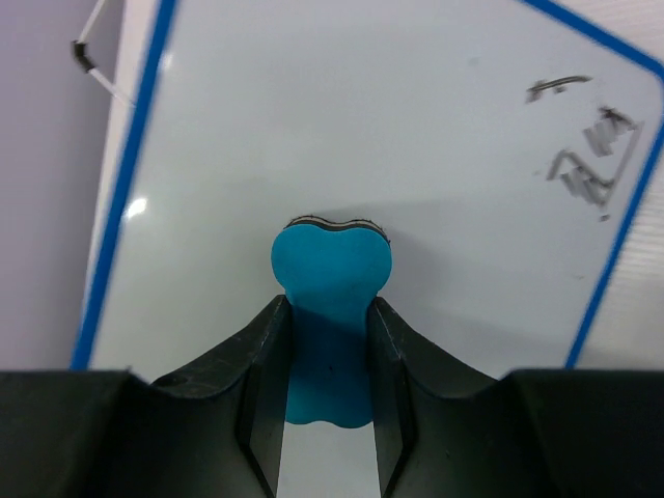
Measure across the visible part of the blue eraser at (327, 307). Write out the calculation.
True size ~ 6.8 cm
Endpoints: (319, 420), (334, 222)
Size in pixels = sqrt((334 - 319)**2 + (420 - 222)**2) = 199 px
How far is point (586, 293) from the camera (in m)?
0.195
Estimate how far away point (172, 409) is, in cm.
4.5
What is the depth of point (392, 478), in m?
0.081
